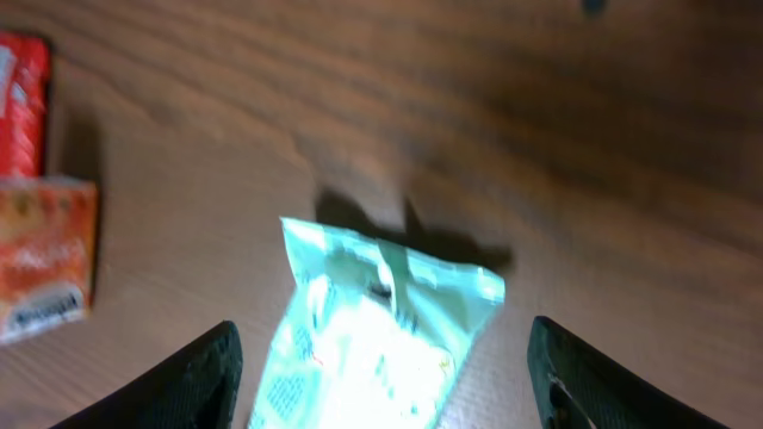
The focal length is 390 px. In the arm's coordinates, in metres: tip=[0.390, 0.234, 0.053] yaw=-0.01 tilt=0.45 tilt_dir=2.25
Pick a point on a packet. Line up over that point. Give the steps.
Packet: pixel (390, 311)
Spot straight below the gripper: (411, 306)
Offset right in the image ~ -0.007 m
Offset up in the image ~ -0.002 m
Image right, in the arm's axes = (cos(yaw), sin(yaw)) = (cos(-0.01), sin(-0.01)) = (1.000, -0.010)
Image up, in the arm's axes = (-sin(yaw), cos(yaw)) = (0.010, 1.000)
Move = offset right * image right + offset up * image up = -0.007 * (1.000, -0.010) + (-0.002) * (0.010, 1.000) = (-0.007, -0.002) m
Goal = tip + move = (0.390, 0.234) + (-0.007, -0.002) = (0.383, 0.232) m
Length of the move = sqrt((-0.007)**2 + (-0.002)**2) = 0.007 m
Lined up to begin with (within 0.02 m)? 0.007 < 0.02, so yes
